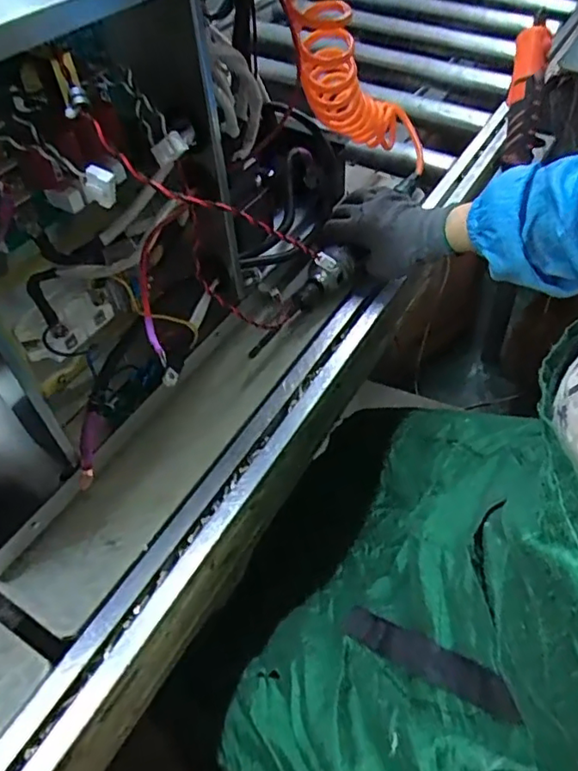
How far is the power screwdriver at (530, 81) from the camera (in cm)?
80.0
